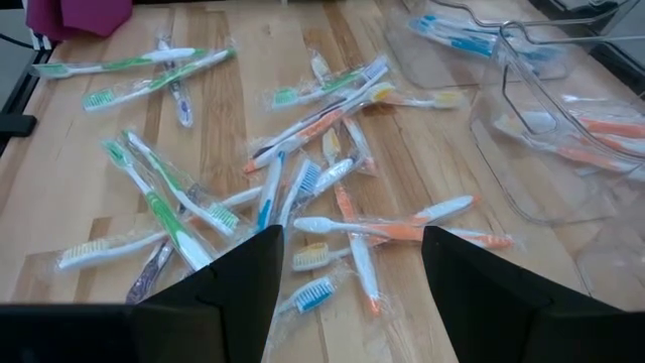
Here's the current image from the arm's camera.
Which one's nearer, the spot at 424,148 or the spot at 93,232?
The spot at 93,232.
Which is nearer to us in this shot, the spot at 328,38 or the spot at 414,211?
The spot at 414,211.
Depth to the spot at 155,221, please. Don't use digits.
Twenty-eight centimetres.
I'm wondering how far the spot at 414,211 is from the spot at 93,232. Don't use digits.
Twenty-eight centimetres.
